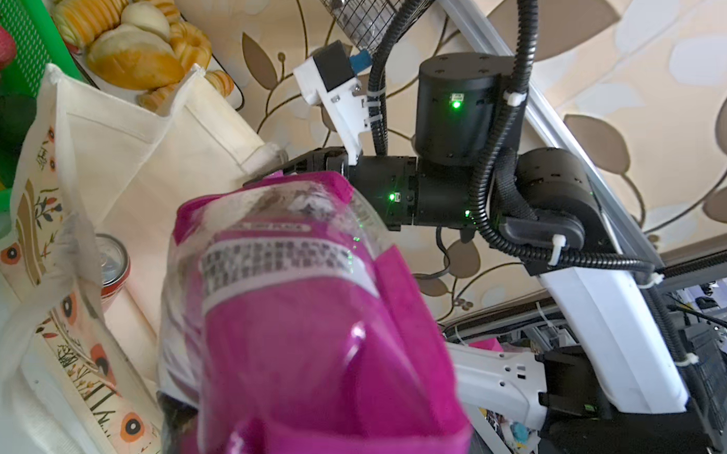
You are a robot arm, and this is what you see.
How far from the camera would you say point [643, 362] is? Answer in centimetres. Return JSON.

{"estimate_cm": 32.5}

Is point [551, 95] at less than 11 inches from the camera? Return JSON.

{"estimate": false}

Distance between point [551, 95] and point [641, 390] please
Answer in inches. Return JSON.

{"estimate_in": 14.6}

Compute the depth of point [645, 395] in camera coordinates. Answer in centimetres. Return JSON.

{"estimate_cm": 34.4}

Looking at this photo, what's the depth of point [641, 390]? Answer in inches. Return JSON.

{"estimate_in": 13.5}

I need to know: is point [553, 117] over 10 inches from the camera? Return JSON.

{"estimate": true}

